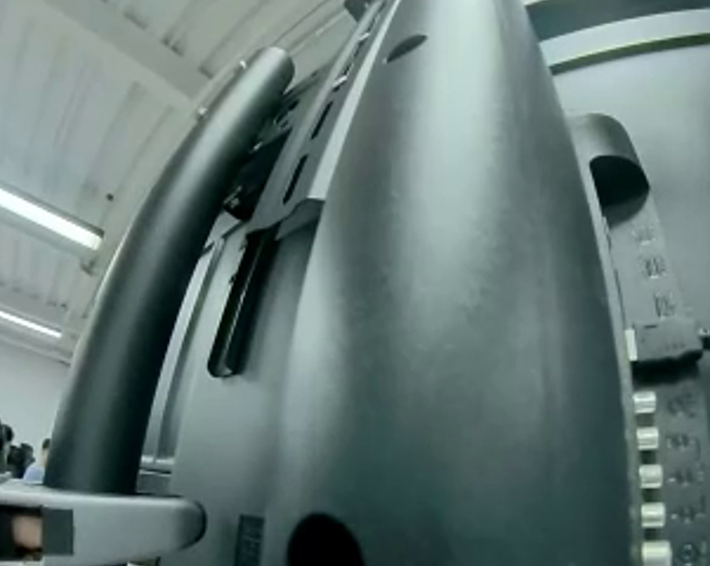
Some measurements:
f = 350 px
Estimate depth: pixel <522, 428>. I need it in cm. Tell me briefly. Somewhere near 5.2 cm.
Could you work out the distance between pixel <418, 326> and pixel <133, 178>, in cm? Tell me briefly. 267.7 cm or so.
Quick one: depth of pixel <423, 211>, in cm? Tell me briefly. Roughly 8.3 cm from the viewpoint.
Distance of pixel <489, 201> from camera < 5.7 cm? no
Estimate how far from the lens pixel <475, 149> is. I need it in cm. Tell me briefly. About 8.8 cm from the camera.
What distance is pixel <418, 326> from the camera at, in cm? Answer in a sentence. It's roughly 6.9 cm from the lens.
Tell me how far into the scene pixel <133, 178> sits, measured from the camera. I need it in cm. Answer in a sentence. The depth is 223.6 cm.
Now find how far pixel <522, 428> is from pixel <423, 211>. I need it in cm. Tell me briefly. Roughly 5.2 cm in a straight line.
